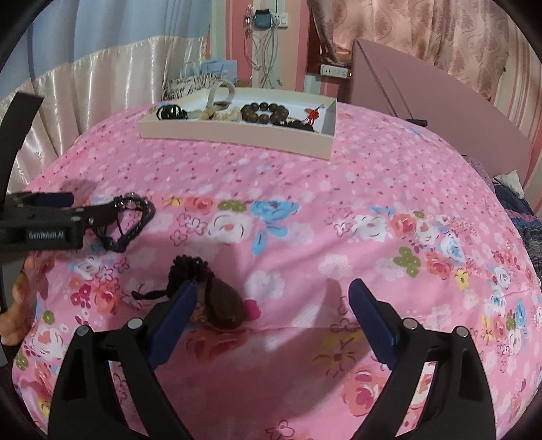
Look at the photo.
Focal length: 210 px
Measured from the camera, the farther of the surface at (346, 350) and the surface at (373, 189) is the surface at (373, 189).
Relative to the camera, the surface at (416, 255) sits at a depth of 6 inches.
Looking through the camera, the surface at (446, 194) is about 9 inches away.
